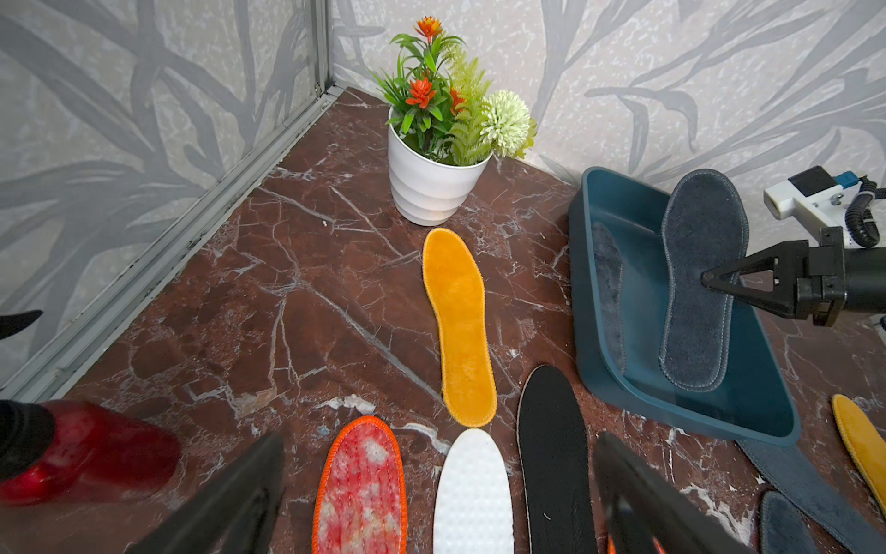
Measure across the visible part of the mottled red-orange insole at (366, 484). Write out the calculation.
Actual size ≈ 6.9 cm
Endpoints: (320, 484), (404, 484)
Size in the image = 404 − 320 = 84 px
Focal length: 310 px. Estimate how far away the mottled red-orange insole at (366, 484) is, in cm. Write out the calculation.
Depth = focal length × actual size ÷ size in the image = 310 × 6.9 ÷ 84 = 25.5 cm
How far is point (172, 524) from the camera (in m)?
0.063
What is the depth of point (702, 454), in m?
0.369
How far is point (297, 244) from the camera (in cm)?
36.7
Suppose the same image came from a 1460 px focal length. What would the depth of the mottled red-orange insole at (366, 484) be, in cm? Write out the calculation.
Depth = focal length × actual size ÷ size in the image = 1460 × 6.9 ÷ 84 = 119.9 cm
